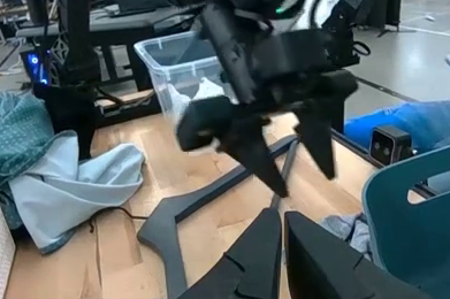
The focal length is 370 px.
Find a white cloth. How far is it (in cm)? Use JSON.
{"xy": [63, 190], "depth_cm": 44.7}
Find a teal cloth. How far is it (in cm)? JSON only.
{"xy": [7, 116], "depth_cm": 52.3}
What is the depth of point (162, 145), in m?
0.654
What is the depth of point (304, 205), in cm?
45.6
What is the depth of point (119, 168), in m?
0.521
